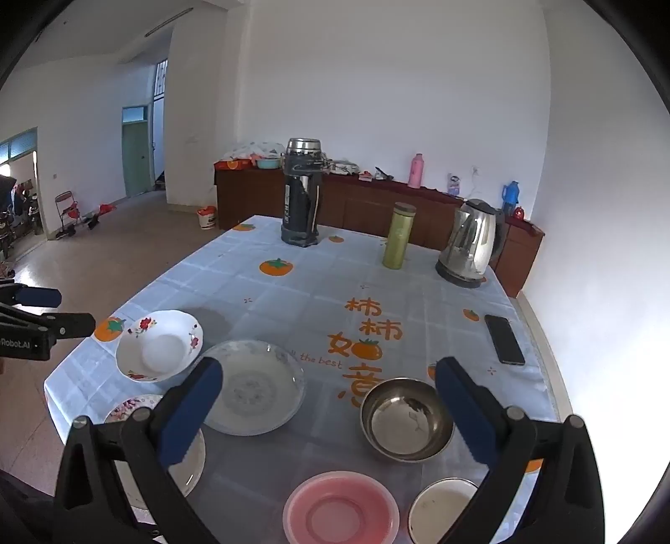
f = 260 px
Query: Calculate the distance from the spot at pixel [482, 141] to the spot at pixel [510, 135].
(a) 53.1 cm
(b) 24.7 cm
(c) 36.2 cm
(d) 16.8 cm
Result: (c)
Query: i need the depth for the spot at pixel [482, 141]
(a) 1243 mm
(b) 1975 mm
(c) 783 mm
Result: (b)
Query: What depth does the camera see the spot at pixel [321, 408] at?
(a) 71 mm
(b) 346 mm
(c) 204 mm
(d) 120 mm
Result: (b)
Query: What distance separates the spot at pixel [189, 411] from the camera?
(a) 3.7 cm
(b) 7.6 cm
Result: (b)
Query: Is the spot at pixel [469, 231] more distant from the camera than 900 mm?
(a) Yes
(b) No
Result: (b)
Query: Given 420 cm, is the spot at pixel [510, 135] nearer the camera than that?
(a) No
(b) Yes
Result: (b)
